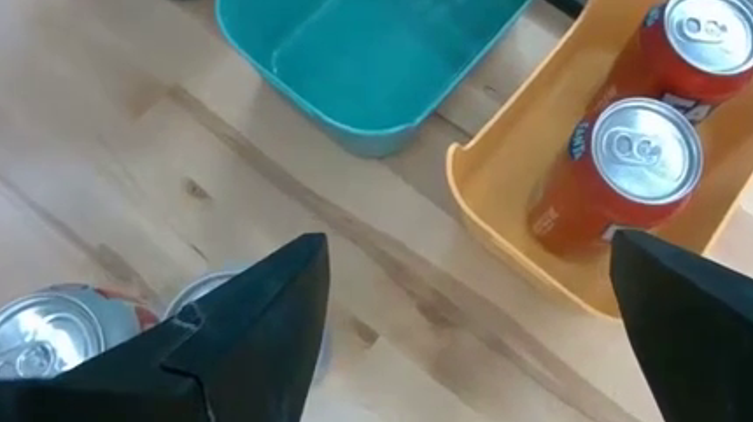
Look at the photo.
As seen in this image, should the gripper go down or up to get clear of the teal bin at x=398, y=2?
down

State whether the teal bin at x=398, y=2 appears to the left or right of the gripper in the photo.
left

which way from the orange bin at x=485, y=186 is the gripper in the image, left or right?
left

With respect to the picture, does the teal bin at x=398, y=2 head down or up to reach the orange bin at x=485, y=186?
down

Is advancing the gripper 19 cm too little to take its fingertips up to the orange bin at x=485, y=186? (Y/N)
Y.

